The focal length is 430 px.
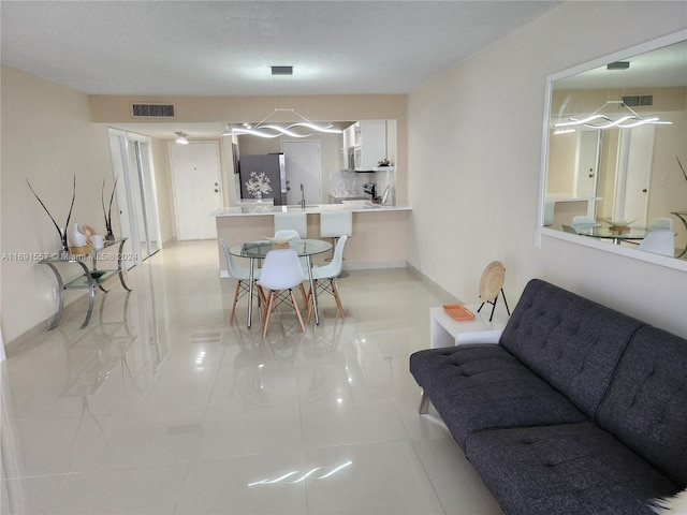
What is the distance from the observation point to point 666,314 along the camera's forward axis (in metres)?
2.01

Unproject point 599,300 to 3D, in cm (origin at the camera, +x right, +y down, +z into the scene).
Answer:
(146, 25, 245)

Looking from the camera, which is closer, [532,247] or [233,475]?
[233,475]

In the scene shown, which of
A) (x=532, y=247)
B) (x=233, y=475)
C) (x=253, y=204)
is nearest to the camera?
(x=233, y=475)

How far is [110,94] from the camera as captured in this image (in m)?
5.20

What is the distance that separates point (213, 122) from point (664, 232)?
503cm

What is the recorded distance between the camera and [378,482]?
6.58 ft

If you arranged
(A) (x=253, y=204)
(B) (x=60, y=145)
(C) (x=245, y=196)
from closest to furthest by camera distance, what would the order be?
(B) (x=60, y=145) < (A) (x=253, y=204) < (C) (x=245, y=196)

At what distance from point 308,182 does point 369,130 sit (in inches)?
112

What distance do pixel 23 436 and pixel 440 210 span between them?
408cm

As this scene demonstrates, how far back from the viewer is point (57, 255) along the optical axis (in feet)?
14.1

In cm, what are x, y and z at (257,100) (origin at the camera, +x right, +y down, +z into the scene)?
(-111, -202, 550)

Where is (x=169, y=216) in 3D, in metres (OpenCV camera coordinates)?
(-3.61, -0.86, 8.90)

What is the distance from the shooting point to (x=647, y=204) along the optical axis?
209 cm

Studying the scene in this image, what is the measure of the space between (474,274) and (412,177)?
2.15 metres

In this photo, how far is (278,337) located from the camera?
3777 millimetres

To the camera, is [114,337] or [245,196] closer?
[114,337]

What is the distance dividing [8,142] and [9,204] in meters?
0.53

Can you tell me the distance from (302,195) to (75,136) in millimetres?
4530

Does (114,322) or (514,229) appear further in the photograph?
(114,322)

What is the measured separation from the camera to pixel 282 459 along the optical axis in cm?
218

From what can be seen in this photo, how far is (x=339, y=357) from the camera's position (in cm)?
333

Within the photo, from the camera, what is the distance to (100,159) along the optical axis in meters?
5.45
